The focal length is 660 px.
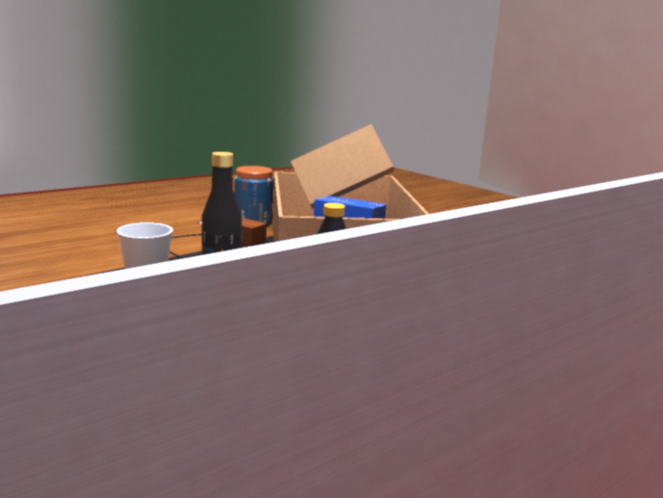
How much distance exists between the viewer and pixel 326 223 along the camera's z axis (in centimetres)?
95.4

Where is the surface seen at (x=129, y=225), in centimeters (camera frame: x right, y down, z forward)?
(-33.3, -3.8, 108.3)

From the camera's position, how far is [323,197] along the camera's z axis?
1238mm

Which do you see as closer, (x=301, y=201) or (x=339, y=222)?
(x=339, y=222)

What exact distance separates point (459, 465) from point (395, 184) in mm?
734

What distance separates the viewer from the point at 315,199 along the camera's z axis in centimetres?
121.3

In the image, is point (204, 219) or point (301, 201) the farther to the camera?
point (301, 201)

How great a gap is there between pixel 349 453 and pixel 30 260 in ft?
2.54

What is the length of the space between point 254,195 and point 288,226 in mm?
344

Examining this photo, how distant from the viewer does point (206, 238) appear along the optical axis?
3.196 ft

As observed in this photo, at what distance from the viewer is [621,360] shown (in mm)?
1013

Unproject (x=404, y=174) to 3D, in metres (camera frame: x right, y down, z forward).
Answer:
(0.235, -0.239, 2.129)

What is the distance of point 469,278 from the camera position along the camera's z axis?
69.4 centimetres

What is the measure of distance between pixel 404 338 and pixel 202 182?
1306 mm

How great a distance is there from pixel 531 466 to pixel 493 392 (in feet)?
0.63

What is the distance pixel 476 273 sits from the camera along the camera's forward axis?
70.1cm

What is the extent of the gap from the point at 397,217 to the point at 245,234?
34.1 centimetres

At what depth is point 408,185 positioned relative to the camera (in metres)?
1.97

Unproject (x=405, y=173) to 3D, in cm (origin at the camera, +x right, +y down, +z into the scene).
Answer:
(24.0, -24.4, 214.6)

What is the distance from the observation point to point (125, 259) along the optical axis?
1.05 meters
